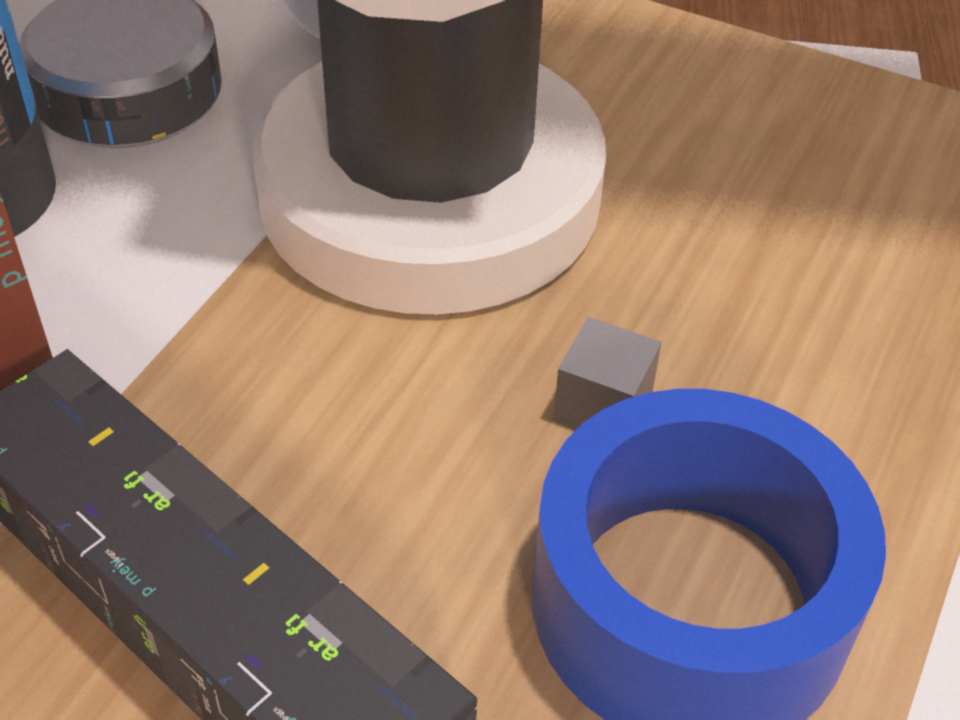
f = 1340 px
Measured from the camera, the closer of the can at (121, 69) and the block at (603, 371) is the block.
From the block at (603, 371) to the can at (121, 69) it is 25.5 centimetres.
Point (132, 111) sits 57.1 centimetres from the camera.
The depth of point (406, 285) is 50.8 centimetres.
